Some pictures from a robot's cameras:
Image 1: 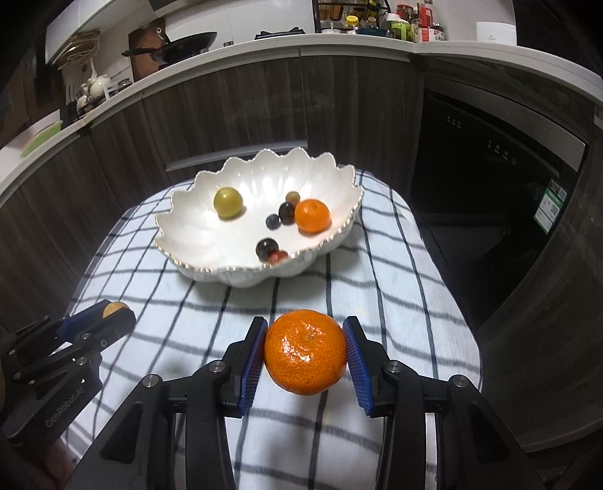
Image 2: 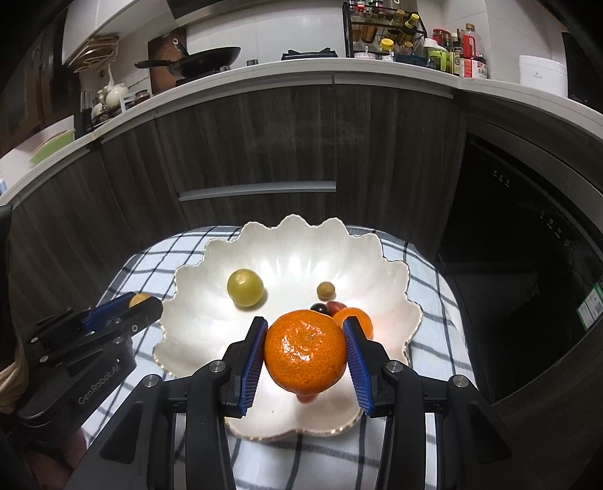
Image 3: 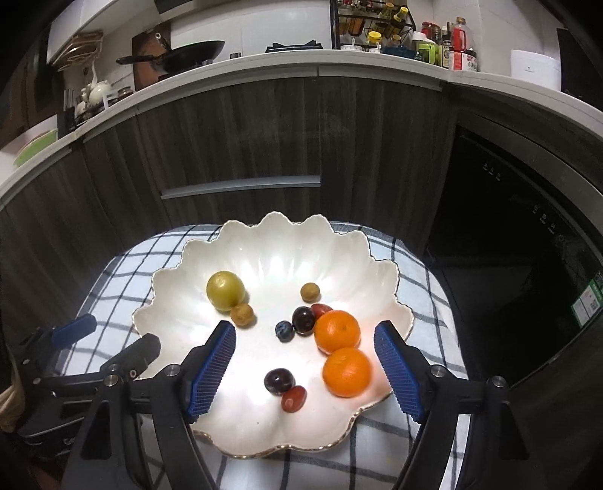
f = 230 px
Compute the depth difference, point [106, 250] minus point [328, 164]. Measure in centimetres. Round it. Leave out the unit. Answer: 12
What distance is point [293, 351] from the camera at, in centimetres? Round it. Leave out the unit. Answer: 23
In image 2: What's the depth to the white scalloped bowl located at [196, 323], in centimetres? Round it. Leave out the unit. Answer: 26
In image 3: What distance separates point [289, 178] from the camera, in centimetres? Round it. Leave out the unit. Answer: 69
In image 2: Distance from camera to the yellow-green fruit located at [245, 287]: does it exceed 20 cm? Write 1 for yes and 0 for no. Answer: 1
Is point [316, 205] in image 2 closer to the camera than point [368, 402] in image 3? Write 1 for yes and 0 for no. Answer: 0
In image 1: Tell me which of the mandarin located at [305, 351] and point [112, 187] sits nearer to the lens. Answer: mandarin located at [305, 351]
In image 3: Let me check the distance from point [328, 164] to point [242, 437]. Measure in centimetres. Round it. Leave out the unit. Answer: 67
